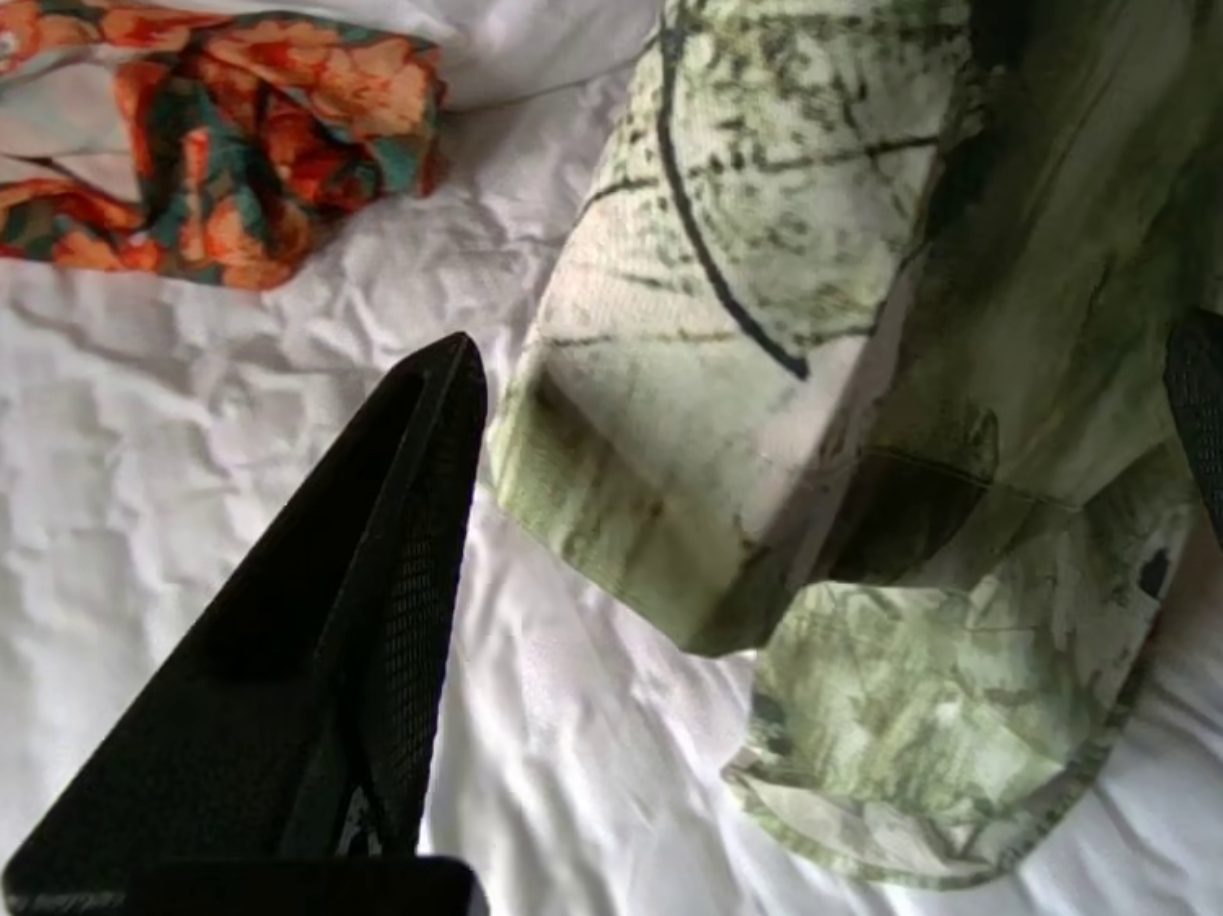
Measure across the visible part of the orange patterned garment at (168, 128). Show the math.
True size ~ 20.8 cm
Endpoints: (152, 272), (182, 11)
Size in pixels = sqrt((182 - 152)**2 + (272 - 11)**2) = 263 px
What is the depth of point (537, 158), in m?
0.873
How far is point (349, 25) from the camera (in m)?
0.840
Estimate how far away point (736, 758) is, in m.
0.553
